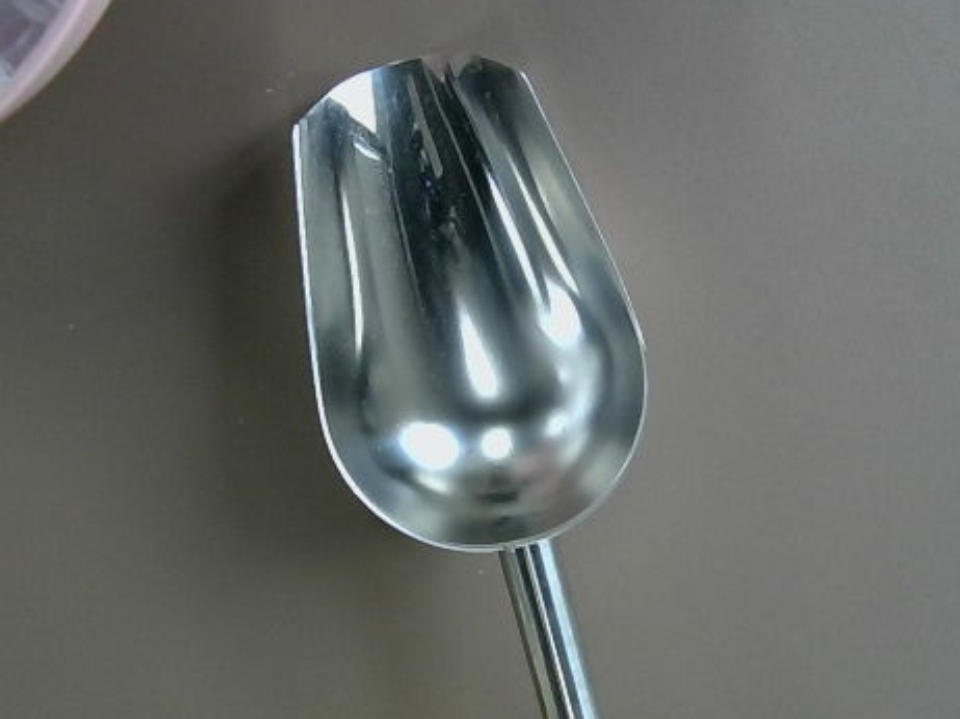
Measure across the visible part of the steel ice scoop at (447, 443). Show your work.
Physical size ≈ 9.2 cm
Edges: (332, 457), (642, 420)
Size in the image = √((642 − 332)² + (457 − 420)²) = 312 px
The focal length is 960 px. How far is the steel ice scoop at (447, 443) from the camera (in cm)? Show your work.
Distance = focal length × physical size / size in the image = 960 × 9.2 / 312 = 28.3 cm
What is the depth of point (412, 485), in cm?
29.3
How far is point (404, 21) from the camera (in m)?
0.289
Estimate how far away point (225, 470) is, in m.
0.326
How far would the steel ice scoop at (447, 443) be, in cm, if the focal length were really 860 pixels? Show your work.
Distance = focal length × physical size / size in the image = 860 × 9.2 / 312 = 25.4 cm
